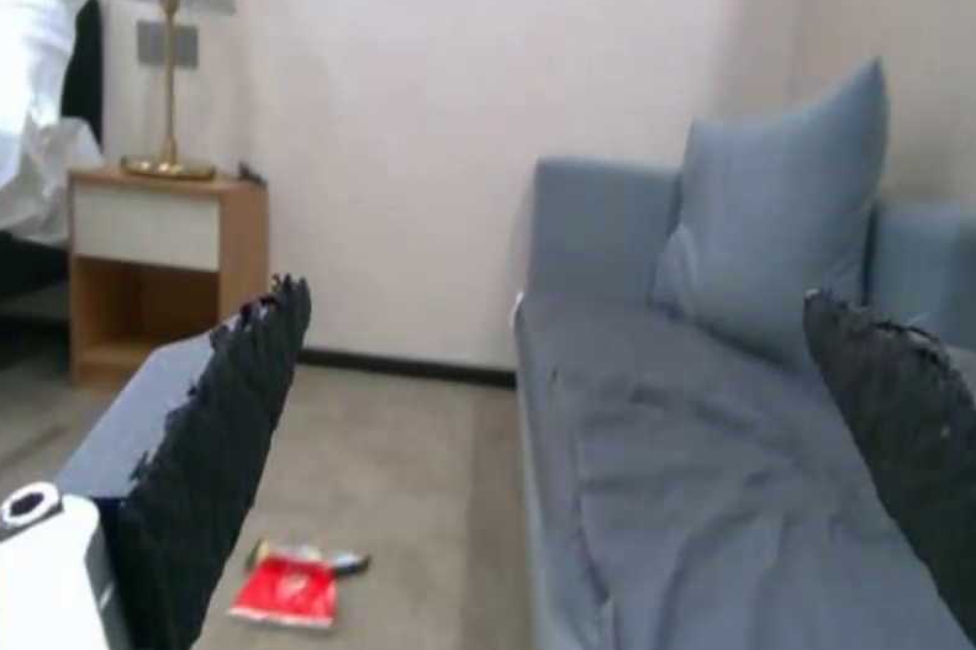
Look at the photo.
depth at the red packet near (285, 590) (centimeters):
97.8
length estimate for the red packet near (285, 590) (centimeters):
15.2
